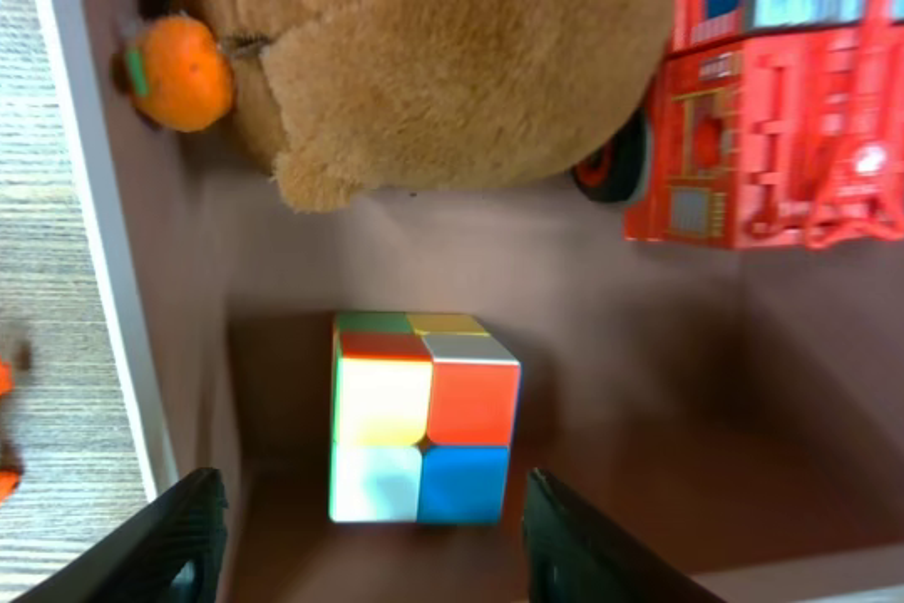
The lateral offset of the container at (717,409) from the gripper fingertips is 13.4 centimeters to the right.
Weighing the cube at (427,374) against the red toy at (757,158), the one closer to the hand is the cube.
The separation between the fingertips and the brown plush measures 7.5 centimeters.
